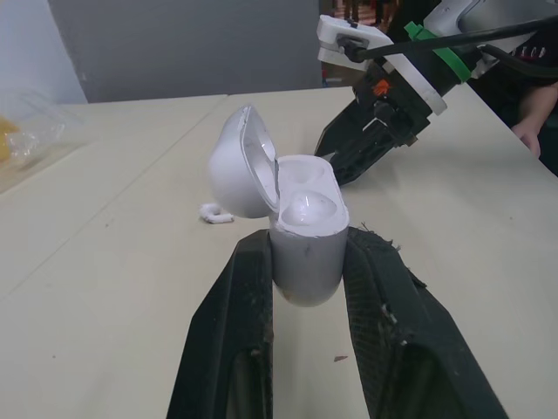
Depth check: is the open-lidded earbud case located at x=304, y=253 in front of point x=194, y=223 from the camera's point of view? Yes.
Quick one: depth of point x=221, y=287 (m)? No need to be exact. ~0.07 m.
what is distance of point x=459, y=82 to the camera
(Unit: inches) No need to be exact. ~9 in.
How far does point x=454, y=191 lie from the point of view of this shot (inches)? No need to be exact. ~11 in.
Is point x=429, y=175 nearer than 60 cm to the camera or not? Yes.
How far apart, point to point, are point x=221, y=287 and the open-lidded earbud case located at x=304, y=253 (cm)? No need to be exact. ~2 cm.
